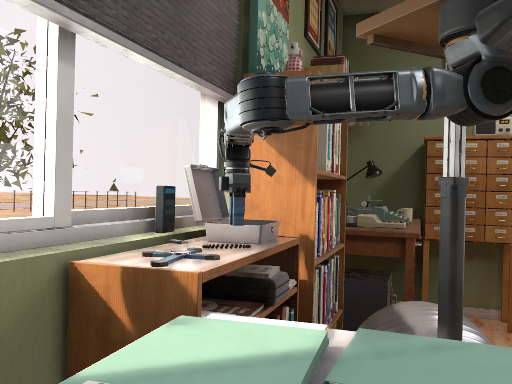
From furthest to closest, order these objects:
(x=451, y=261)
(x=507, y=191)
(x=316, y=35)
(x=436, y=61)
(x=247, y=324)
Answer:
1. (x=436, y=61)
2. (x=507, y=191)
3. (x=316, y=35)
4. (x=451, y=261)
5. (x=247, y=324)

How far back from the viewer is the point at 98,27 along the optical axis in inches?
40.73

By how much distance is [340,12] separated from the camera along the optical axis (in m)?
3.974

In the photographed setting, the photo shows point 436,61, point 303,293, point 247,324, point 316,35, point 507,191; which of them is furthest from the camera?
point 436,61

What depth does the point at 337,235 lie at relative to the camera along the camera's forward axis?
2.352 metres

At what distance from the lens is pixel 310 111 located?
0.876 metres

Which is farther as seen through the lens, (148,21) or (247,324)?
(148,21)

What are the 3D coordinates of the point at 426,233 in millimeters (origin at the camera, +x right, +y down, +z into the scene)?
(1241, 302, 3539)

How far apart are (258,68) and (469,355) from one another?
4.728 ft

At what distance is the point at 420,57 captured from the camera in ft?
12.822

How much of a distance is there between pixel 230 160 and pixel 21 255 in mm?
547

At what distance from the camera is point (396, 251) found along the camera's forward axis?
2.551m

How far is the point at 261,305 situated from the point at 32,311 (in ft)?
1.822

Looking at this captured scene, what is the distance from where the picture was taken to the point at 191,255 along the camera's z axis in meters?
1.024

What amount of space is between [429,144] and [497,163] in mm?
470

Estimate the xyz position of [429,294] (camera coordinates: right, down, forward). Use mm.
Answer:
(1383, 817, 3876)

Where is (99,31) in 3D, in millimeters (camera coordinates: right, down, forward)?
(-334, -343, 1038)

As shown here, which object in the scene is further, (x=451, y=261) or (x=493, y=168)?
(x=493, y=168)

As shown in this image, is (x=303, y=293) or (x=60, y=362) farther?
(x=303, y=293)

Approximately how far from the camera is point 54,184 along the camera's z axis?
40.79 inches

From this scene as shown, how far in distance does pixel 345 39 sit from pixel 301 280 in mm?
2911

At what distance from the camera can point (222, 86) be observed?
171.9 centimetres

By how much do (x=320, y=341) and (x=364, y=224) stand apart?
7.013 ft
